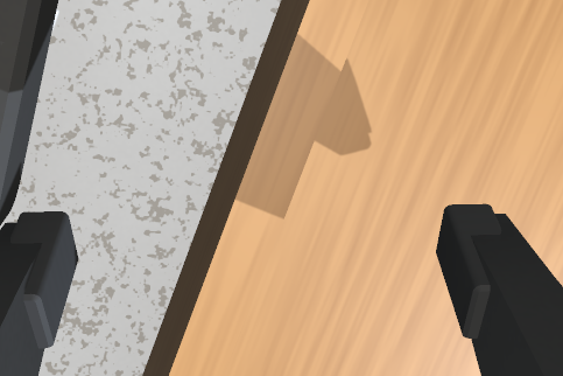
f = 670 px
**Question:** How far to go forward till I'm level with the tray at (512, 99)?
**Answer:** About 19mm.

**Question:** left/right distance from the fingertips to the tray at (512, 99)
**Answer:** 39mm to the right.

